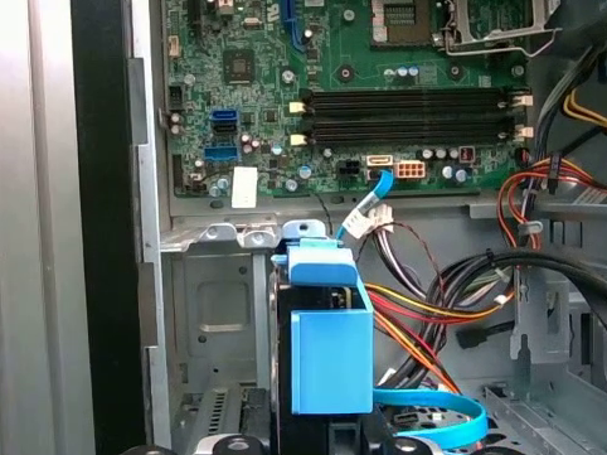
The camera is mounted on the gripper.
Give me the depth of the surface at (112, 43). around 17.2cm
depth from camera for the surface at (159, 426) around 18.8cm
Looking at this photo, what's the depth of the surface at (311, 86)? around 33.2cm
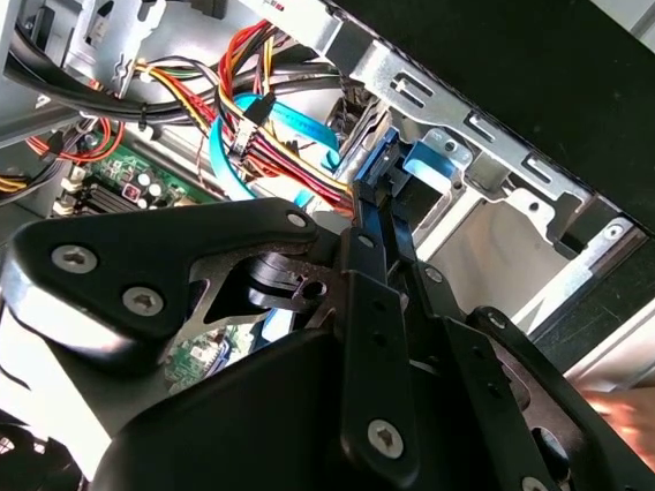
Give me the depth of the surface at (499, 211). around 26.5cm
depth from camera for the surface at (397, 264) around 12.8cm
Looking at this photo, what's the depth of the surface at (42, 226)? around 7.5cm
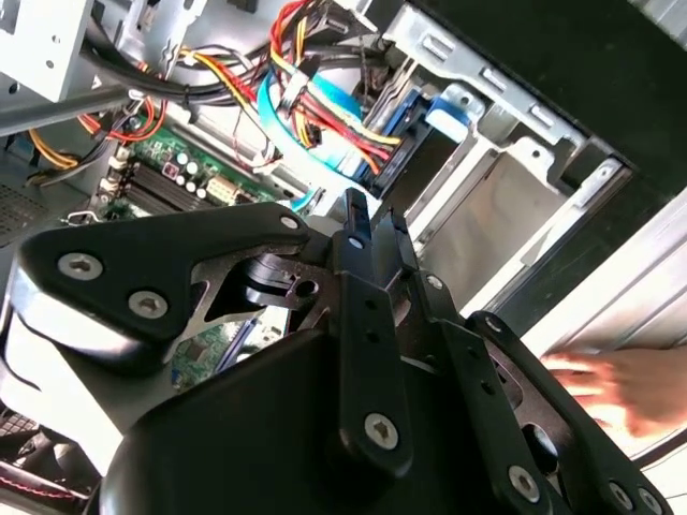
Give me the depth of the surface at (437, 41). around 14.2cm
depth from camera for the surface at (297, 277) around 11.1cm
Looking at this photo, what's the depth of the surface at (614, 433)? around 37.2cm
